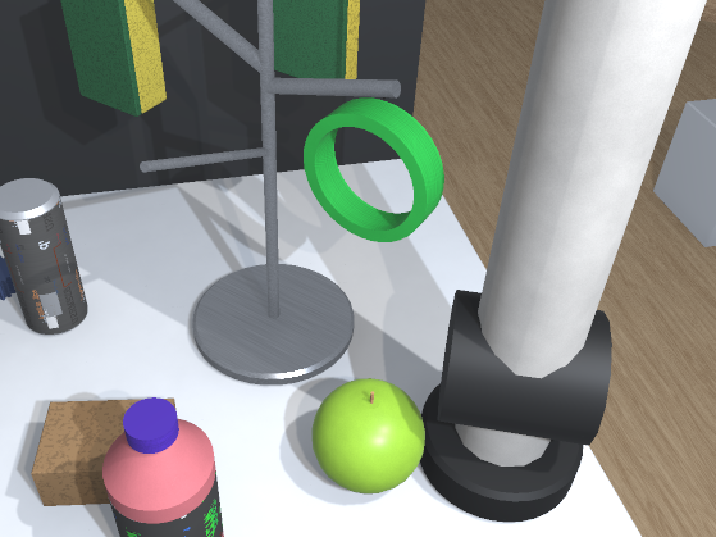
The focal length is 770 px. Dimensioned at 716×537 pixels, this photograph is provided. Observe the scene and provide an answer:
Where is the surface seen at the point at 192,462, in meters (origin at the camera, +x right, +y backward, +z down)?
(-0.097, -0.454, 0.114)

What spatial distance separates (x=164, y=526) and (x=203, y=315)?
0.248 m

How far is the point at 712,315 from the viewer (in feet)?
6.180

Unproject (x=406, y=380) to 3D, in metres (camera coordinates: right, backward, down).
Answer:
(0.041, -0.652, 0.094)

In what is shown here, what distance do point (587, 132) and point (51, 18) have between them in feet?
1.947

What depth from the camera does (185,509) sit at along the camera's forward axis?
0.454 meters

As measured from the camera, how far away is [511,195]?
1.401ft

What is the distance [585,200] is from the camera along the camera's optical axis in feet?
1.304

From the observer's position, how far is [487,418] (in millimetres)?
505

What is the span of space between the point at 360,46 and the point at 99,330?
0.426 m

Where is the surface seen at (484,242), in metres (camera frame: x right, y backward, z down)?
(0.335, -2.048, -0.068)

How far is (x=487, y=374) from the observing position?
19.31 inches

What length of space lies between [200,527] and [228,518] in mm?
74

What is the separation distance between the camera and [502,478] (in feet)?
1.785

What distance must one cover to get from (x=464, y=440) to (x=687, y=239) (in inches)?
69.20

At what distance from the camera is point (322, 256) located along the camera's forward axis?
76.4cm

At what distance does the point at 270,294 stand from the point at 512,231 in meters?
0.279

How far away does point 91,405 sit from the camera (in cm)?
56.3
